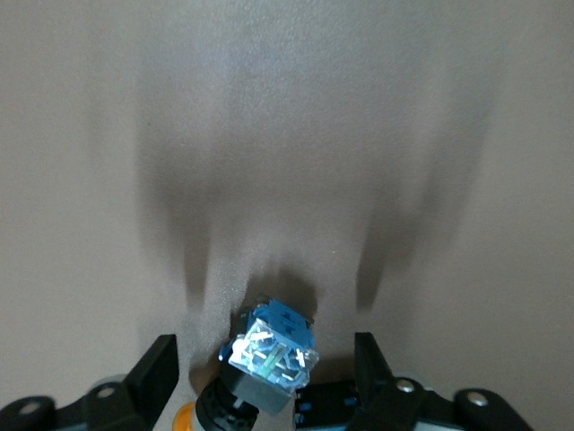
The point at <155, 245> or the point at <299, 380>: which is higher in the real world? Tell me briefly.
Of the point at <155, 245> and the point at <299, 380>, the point at <299, 380> is higher.
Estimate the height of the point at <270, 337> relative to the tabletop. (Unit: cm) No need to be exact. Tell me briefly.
Measured up from the tabletop, the point at <270, 337> is at 3 centimetres.
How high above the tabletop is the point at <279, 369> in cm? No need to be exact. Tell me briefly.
Relative to the tabletop, the height of the point at <279, 369> is 3 centimetres.
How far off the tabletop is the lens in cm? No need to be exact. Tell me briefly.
The lens's height over the tabletop is 15 centimetres.
